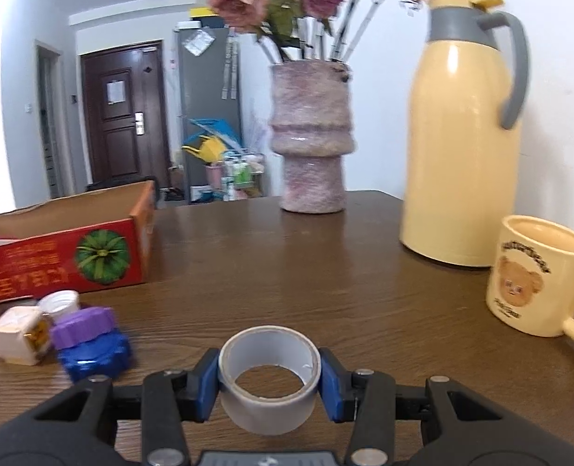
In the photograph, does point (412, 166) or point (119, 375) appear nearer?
point (119, 375)

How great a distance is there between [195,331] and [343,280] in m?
0.150

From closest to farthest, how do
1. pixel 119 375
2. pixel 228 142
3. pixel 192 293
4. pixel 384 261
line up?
pixel 119 375 → pixel 192 293 → pixel 384 261 → pixel 228 142

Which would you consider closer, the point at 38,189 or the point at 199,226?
the point at 199,226

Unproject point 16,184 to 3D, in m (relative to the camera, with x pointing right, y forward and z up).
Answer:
(-2.201, 2.194, 0.480)

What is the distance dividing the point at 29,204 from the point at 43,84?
1.482m

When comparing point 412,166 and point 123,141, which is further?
point 123,141

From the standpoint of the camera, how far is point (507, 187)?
32.2 cm

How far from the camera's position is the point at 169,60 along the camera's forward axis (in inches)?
158.08

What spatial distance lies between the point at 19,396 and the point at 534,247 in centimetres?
39.1

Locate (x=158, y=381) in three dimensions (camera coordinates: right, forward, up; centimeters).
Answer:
(-3.5, 8.3, -4.0)

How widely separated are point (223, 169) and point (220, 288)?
6.487 feet

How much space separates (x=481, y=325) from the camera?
245mm

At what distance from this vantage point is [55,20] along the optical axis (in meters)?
2.781

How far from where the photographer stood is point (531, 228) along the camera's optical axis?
0.274m

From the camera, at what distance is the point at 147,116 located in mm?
4183

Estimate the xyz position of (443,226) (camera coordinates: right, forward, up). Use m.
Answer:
(0.169, 0.348, 0.010)

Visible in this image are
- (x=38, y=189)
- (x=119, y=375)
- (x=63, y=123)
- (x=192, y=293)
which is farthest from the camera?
(x=63, y=123)

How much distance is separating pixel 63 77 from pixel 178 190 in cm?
211.2

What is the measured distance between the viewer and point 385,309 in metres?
0.277

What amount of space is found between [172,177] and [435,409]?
15.156ft

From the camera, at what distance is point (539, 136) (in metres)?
0.371

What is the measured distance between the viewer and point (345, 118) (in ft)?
1.639
